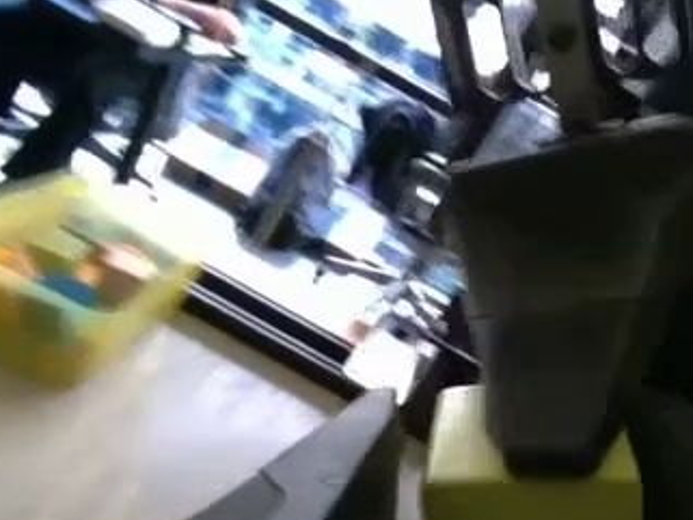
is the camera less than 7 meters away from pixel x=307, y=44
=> yep
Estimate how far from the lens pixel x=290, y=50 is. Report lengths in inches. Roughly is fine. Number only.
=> 121
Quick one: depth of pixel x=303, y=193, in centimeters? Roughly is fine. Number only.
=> 309
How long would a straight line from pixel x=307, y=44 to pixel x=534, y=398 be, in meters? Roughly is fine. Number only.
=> 3.11
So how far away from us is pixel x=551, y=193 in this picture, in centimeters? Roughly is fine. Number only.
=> 14
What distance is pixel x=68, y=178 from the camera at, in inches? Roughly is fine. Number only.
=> 23
